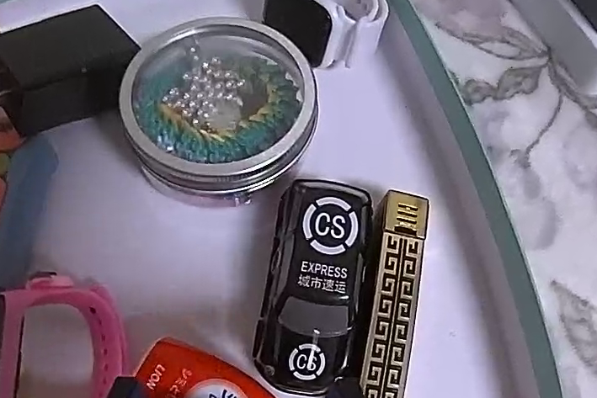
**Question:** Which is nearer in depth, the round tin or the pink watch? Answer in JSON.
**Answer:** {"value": "pink watch"}

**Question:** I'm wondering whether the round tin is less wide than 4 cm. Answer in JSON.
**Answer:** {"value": false}

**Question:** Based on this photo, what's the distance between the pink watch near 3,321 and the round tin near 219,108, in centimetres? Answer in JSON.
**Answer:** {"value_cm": 10.0}

